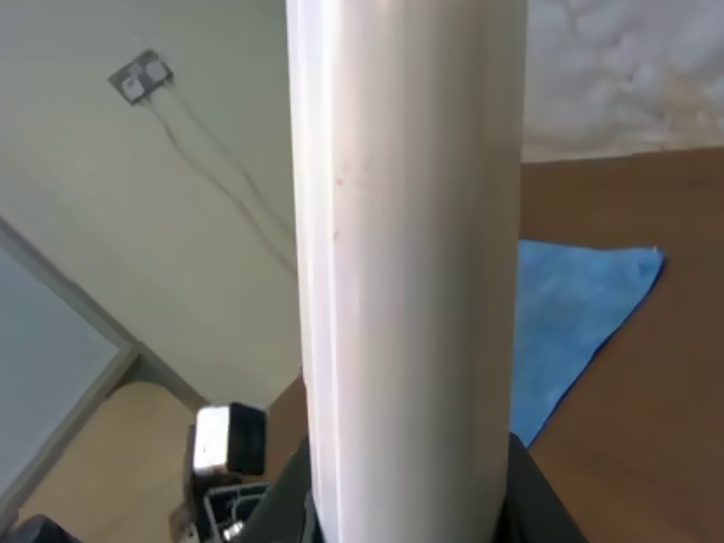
Input: Compute the depth of point (274, 199) in camera coordinates.
A: 0.2 m B: 1.8 m C: 0.9 m D: 0.4 m
Output: B
Input: Compute the depth of point (162, 425) in camera coordinates.
A: 4.6 m B: 0.8 m C: 2.6 m D: 1.5 m
Output: D
Input: Compute the depth of point (82, 444) in camera coordinates.
A: 0.1 m B: 0.6 m C: 0.3 m D: 1.3 m
Output: D
Input: Compute the depth of point (209, 9) in camera coordinates.
A: 1.6 m B: 1.1 m
Output: A
Input: Compute the depth of point (65, 331) in camera coordinates.
A: 1.5 m B: 0.7 m
Output: A
Input: Compute the depth of point (65, 171) in camera coordinates.
A: 0.7 m B: 7.1 m C: 3.3 m D: 1.5 m
Output: D
Input: If I drew a straight line from point (274, 199) to point (437, 242), how long would it be?
A: 3.8 m B: 16.0 m C: 1.8 m D: 7.8 m
Output: C
